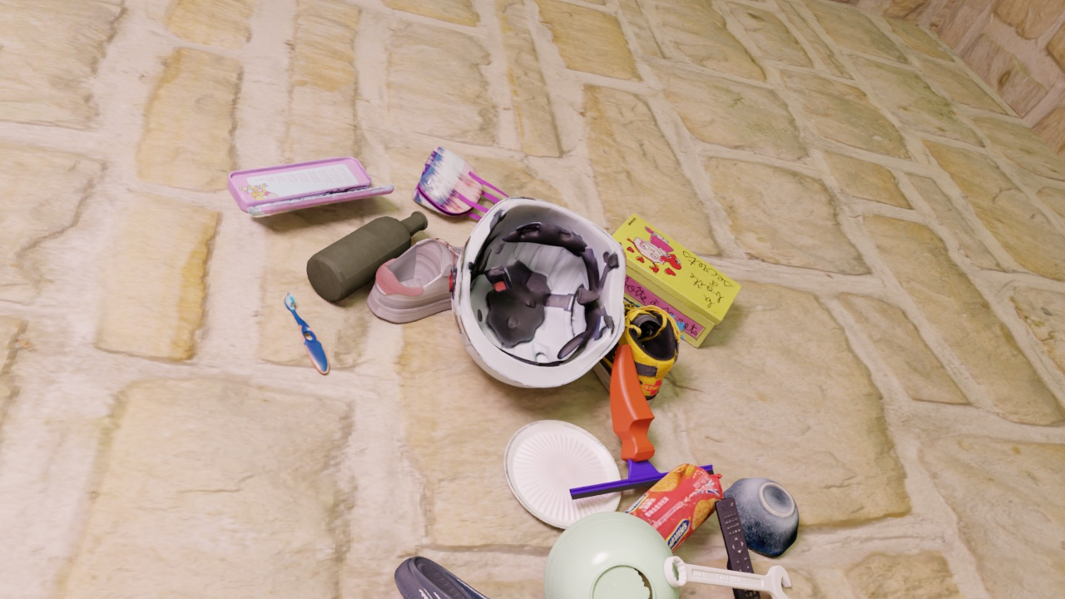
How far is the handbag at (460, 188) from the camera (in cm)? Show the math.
Opposite edges: (428, 157), (506, 197)
Actual size across the line of sight ≈ 14.5 cm
Apparent size = √((506 - 428)² + (197 - 157)²) = 88 px
Focal length ≈ 760 px
Depth = focal length × actual size / apparent size = 760 × 14.5 / 88 = 125.2 cm
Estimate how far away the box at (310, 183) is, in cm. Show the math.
Opposite edges: (238, 206), (393, 186)
Actual size across the line of sight ≈ 23.5 cm
Apparent size = √((393 - 238)² + (206 - 186)²) = 156 px
Depth = focal length × actual size / apparent size = 760 × 23.5 / 156 = 114.5 cm
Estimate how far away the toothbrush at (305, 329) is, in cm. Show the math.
Opposite edges: (288, 292), (326, 374)
Actual size across the line of sight ≈ 11.7 cm
Apparent size = √((326 - 288)² + (374 - 292)²) = 90 px
Depth = focal length × actual size / apparent size = 760 × 11.7 / 90 = 98.8 cm
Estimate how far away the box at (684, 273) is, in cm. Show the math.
Opposite edges: (612, 234), (725, 313)
Actual size across the line of sight ≈ 22.6 cm
Apparent size = √((725 - 612)² + (313 - 234)²) = 138 px
Depth = focal length × actual size / apparent size = 760 × 22.6 / 138 = 124.5 cm
